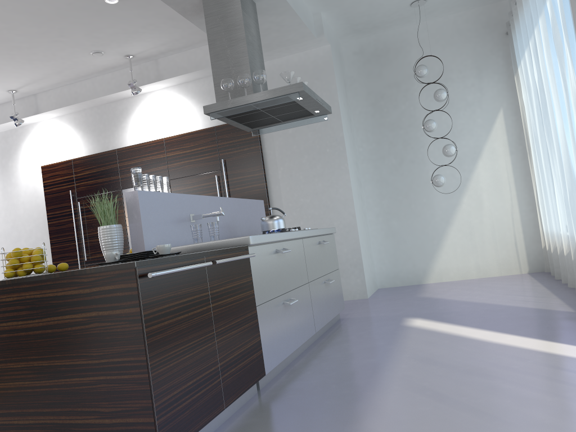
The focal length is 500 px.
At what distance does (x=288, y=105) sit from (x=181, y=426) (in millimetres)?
3089

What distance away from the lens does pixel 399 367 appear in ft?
9.83

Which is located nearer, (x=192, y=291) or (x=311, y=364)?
(x=192, y=291)

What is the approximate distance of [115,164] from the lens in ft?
23.7

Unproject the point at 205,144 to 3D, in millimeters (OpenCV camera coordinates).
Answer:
(-1116, -964, 6755)

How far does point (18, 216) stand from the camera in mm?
7875

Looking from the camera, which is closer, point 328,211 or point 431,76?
point 328,211

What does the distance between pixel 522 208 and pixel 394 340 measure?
3572mm

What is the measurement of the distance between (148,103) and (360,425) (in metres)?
5.99

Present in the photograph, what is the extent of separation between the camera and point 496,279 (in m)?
6.15

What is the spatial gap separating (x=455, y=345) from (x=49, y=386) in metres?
2.46

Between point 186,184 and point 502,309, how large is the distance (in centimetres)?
430

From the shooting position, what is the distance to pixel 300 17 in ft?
17.7

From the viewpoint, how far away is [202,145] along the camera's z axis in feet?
22.2

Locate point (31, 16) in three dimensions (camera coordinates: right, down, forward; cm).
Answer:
(-264, -206, 515)

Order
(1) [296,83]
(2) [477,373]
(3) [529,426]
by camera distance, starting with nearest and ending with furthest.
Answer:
(3) [529,426] < (2) [477,373] < (1) [296,83]

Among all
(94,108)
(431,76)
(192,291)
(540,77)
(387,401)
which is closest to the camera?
(192,291)

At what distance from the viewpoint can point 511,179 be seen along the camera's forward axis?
6.39 metres

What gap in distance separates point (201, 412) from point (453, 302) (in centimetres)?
343

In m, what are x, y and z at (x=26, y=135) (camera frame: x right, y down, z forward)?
(-4.10, -1.27, 7.82)

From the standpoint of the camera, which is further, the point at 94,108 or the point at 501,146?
the point at 94,108

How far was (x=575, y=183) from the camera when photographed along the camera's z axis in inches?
162

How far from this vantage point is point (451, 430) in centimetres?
202
